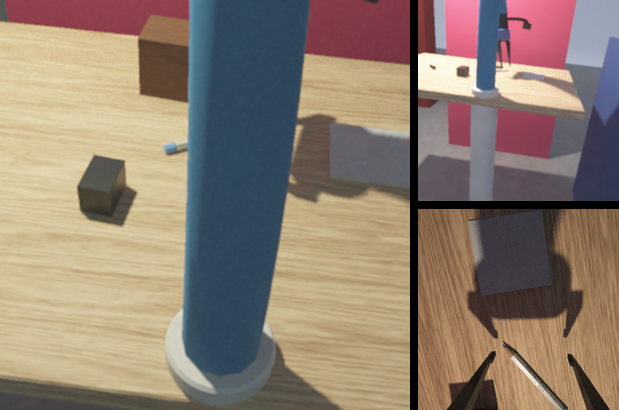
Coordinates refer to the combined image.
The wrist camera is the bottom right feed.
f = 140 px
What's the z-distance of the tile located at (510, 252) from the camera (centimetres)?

The camera is 18.2cm from the tile located at (510, 252).

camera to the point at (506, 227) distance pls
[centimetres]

About 17.9cm from the camera.

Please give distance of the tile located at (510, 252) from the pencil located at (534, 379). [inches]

The distance is about 6.7in.

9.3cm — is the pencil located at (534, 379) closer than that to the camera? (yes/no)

No

